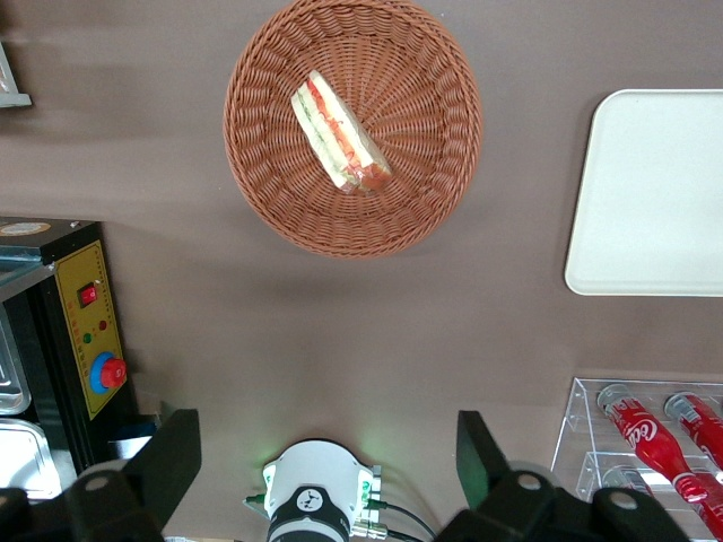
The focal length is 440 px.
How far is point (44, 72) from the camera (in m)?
0.534
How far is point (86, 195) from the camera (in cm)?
59.1
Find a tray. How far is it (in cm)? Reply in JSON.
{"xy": [654, 192], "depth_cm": 56.2}
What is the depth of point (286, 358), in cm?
67.9
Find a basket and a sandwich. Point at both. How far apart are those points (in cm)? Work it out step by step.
Basket: pixel (282, 203), depth ≈ 55.5 cm
Sandwich: pixel (339, 134), depth ≈ 45.3 cm
Gap in the image plane ≈ 9.5 cm
Depth gap = 55.5 - 45.3 = 10.2 cm
Distance = sqrt(gap in the image plane^2 + depth gap^2) = sqrt(9.5^2 + 10.2^2) = 13.9 cm
